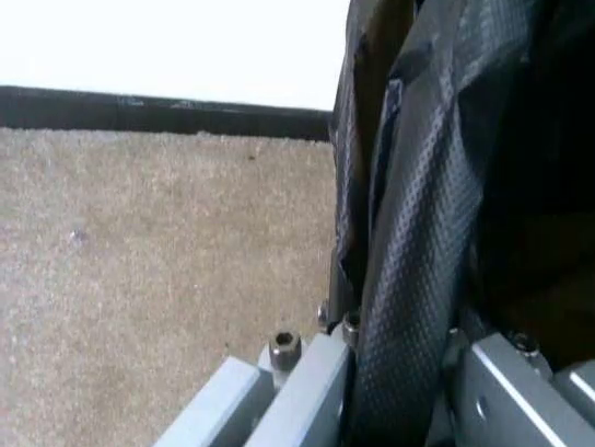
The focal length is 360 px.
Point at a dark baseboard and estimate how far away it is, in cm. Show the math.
Location: (25, 106)
Edge pixels: (162, 131), (165, 99)
Apparent size = √((165 - 162)² + (131 - 99)²) = 32 px
Real size ≈ 4.4 cm
Distance = focal length · real size / apparent size = 360 · 4.4 / 32 = 49.5 cm
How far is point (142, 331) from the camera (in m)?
0.442
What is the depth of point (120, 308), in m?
0.444
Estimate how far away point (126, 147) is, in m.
0.509
